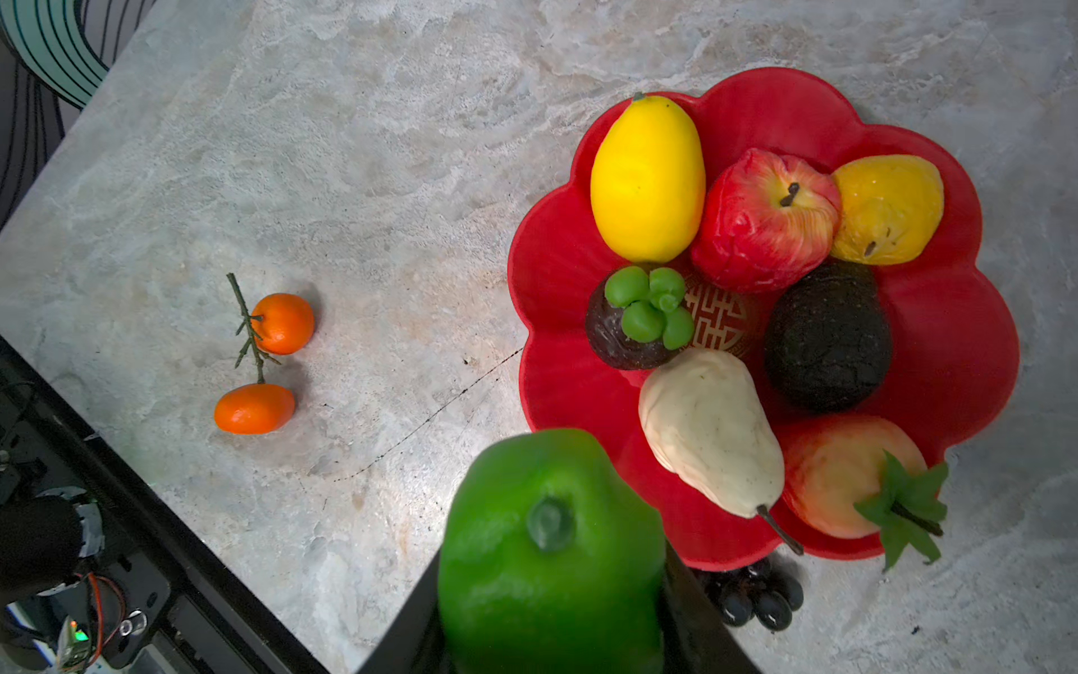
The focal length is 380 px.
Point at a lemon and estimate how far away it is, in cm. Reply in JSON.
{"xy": [649, 183], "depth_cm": 19.1}
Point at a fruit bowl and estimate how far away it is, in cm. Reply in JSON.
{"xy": [776, 108], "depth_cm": 21.9}
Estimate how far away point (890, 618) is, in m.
0.217
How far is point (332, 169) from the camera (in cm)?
30.9
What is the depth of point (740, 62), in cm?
27.2
